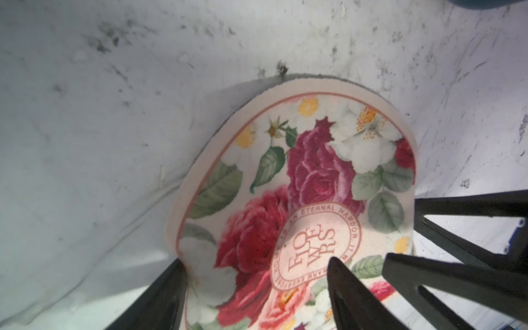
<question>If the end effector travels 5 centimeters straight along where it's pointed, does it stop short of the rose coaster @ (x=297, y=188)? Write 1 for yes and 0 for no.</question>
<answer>0</answer>
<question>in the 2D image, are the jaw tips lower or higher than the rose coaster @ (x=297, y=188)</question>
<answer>lower</answer>
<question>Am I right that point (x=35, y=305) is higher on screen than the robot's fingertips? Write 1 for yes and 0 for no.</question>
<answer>0</answer>
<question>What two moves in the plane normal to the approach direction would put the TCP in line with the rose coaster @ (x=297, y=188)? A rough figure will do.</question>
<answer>2 centimeters to the right / 3 centimeters up</answer>
